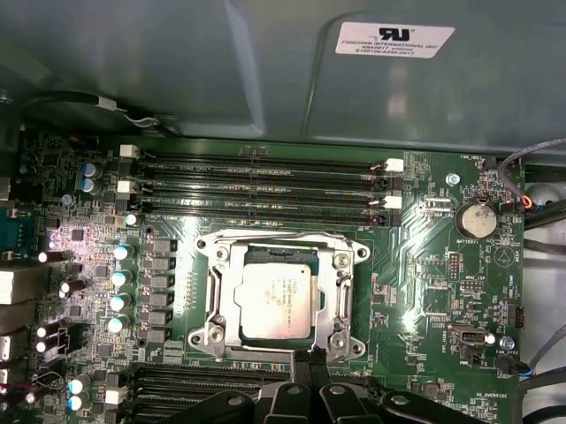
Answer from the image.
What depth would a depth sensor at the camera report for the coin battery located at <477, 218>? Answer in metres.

0.200 m

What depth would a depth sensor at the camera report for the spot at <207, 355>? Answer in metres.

0.204 m

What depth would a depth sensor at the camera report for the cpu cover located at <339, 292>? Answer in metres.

0.199 m

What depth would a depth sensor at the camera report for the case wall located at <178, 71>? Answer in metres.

0.133 m

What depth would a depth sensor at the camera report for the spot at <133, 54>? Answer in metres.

0.122 m

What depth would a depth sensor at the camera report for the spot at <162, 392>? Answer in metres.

0.199 m

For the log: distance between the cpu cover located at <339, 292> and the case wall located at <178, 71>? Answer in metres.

0.139 m

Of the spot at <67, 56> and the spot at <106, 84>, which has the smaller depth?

the spot at <67, 56>

